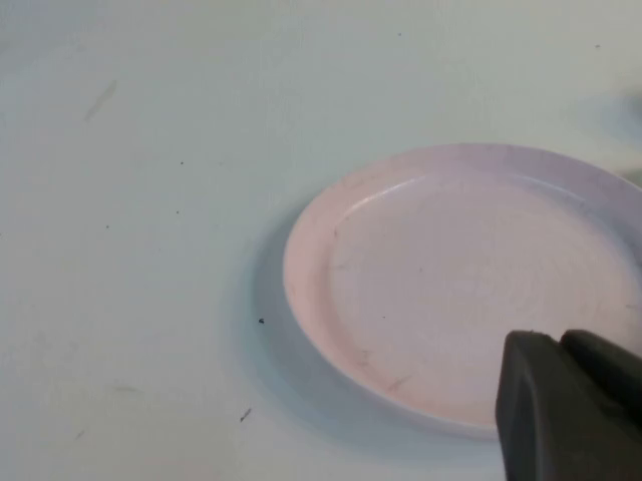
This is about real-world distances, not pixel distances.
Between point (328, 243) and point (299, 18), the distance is 31.6cm.
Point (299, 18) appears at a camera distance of 55.7cm.
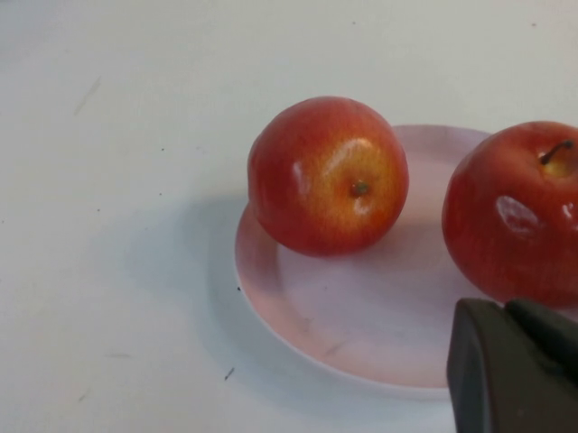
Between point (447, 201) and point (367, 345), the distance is 7.5cm.
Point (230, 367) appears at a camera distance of 25.7cm.
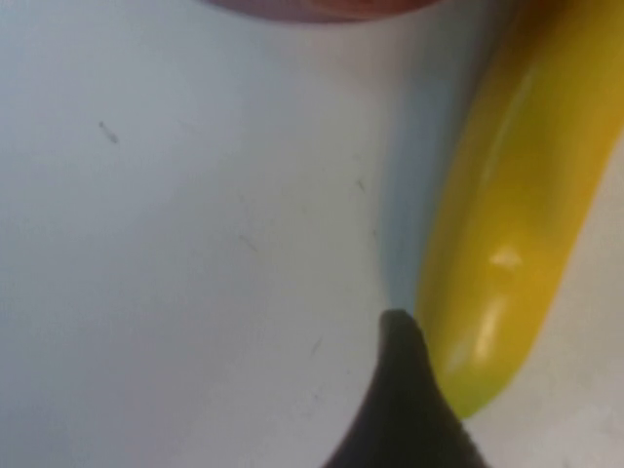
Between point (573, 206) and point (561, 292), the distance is 3.5cm.
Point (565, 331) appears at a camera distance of 18.3cm.
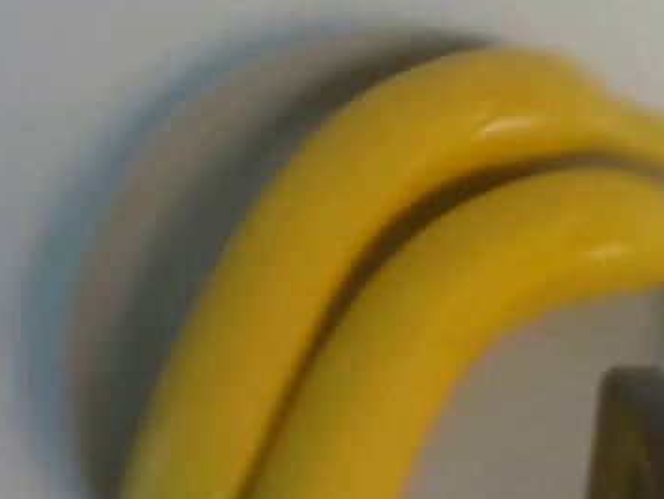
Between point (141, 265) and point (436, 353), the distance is 9.4cm.
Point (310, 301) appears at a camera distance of 30.0cm.
